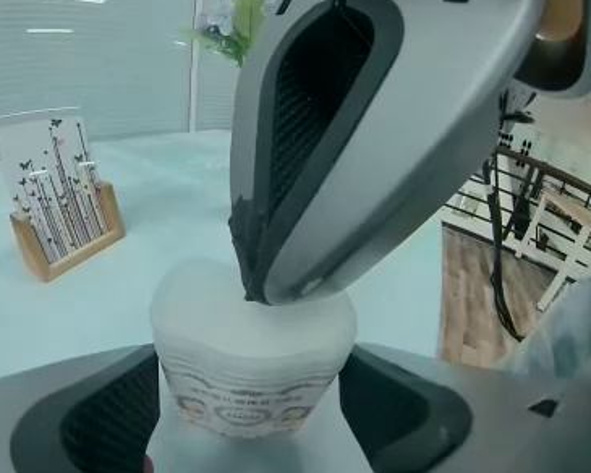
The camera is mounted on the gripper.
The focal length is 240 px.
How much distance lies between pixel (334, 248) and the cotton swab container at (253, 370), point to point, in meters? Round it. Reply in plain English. As the crow flies, pixel (334, 248) to the cotton swab container at (253, 370) is 0.04 m.
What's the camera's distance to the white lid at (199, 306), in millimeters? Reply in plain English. Seen from the camera, the white lid at (199, 306) lies at a depth of 56 mm.
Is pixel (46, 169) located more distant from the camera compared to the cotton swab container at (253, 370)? yes
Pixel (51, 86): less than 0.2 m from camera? no
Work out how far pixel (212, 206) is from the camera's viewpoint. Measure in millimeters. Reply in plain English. From the lens, pixel (212, 206) is about 339 mm away.
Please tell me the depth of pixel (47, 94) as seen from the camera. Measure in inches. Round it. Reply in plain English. The z-distance from the camera to pixel (47, 94) is 18 in.
